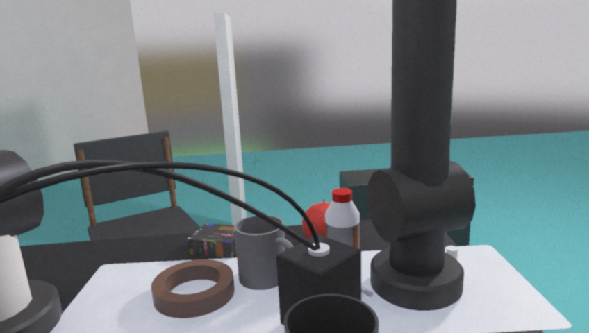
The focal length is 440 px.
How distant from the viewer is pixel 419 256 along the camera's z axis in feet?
1.819

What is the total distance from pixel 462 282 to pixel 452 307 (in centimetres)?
3.7

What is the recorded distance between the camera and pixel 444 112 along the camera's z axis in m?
0.509

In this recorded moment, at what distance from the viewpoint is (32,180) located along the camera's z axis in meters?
0.270

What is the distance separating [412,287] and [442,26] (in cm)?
31.4

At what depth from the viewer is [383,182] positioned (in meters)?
0.551

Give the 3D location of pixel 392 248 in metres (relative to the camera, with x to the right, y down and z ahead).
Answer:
(0.131, 0.110, 0.583)

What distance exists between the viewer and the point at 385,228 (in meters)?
0.561

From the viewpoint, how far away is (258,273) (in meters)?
0.607

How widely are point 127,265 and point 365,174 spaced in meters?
1.908

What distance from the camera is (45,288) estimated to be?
577 millimetres

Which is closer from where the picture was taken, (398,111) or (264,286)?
(398,111)

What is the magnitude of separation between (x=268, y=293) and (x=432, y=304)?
8.54 inches

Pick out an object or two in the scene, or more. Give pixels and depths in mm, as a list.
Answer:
- box (213,241): 709 mm
- mug (258,252): 597 mm
- bottle (342,218): 635 mm

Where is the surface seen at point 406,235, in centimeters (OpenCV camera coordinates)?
(13.7, 8.4, 53.2)

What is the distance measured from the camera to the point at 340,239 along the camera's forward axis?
0.644m

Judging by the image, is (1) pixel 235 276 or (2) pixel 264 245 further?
(1) pixel 235 276
